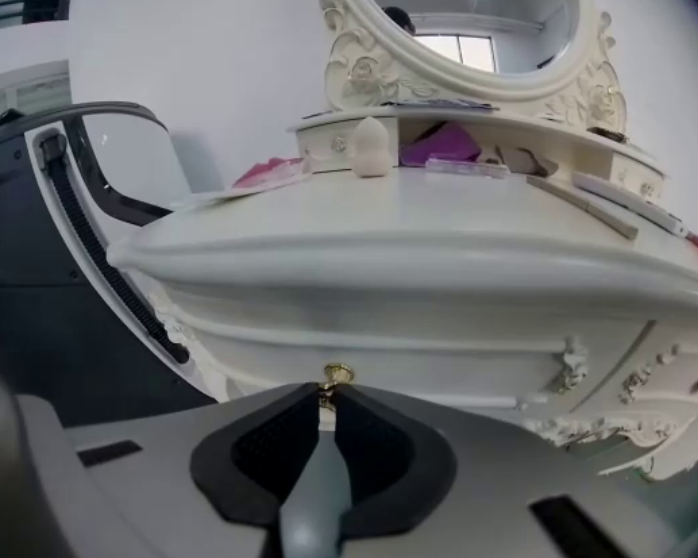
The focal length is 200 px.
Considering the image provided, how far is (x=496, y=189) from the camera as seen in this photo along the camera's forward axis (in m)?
0.122

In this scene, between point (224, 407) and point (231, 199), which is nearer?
point (224, 407)

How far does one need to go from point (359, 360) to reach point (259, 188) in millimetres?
187

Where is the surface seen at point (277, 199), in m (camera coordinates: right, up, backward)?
(-0.054, 0.063, -0.147)

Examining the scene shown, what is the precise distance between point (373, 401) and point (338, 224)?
0.076 metres

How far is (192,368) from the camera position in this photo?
0.376m

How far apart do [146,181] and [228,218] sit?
401mm

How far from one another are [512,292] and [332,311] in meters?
0.076

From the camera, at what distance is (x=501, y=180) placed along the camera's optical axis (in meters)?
0.163

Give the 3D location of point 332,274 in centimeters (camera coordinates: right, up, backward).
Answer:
(-0.5, 0.1, -6.6)

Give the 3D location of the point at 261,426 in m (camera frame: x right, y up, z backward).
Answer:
(-0.030, -0.053, -0.059)

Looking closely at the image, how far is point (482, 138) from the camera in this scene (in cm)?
28.2

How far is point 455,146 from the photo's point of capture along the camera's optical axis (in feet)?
0.925

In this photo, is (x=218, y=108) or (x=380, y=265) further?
(x=218, y=108)

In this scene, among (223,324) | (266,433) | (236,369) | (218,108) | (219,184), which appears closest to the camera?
(266,433)

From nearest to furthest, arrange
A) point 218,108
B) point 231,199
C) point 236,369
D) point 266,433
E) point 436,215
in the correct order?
point 266,433
point 436,215
point 236,369
point 231,199
point 218,108

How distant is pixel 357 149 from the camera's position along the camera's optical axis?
7.10 inches

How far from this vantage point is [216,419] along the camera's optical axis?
5.5 cm

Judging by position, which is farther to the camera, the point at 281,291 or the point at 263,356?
the point at 263,356

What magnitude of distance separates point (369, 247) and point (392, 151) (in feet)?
0.986

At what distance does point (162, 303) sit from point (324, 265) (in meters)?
0.251

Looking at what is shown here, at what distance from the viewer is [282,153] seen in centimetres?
43.6

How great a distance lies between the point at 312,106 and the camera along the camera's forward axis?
1.181 feet
